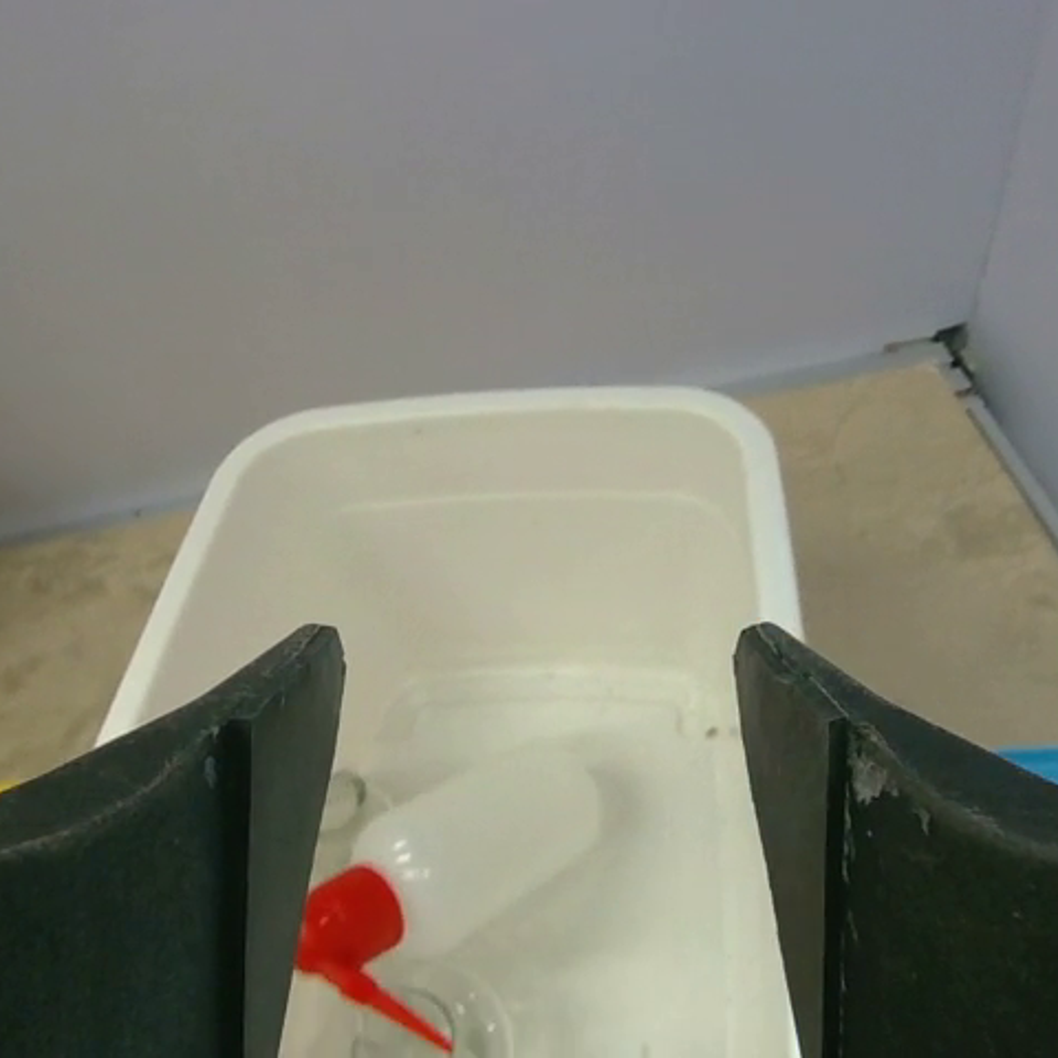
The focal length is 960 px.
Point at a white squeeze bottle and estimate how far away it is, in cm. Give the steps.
Position in the image: (457, 854)
Opposite edges: (358, 1002), (534, 749)
Size in the image = √((534 − 358)² + (1002 − 749)²) = 308 px
Real size ≈ 12.7 cm
Distance from the camera = focal length × real size ÷ size in the image = 960 × 12.7 ÷ 308 = 39.6 cm
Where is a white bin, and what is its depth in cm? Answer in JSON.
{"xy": [534, 538], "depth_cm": 44.6}
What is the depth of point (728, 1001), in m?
0.396
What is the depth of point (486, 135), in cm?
52.4
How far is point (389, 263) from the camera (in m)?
0.573
